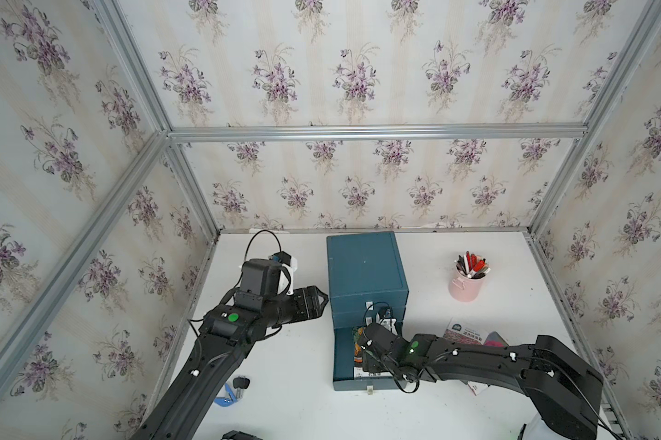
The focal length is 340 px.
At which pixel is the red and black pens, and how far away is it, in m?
(468, 264), 1.001 m
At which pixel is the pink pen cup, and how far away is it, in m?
(464, 289), 0.973 m
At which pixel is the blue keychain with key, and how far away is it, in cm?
(241, 384), 84.3 cm
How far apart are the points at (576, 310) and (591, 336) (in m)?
0.085
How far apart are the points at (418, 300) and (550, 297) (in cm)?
41.3
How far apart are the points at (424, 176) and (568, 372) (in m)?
0.771
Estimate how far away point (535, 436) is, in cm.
57.2
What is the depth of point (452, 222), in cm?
125.6
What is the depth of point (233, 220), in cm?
122.4
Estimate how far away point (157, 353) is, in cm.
93.8
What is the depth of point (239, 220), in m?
1.224
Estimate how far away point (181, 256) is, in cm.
107.9
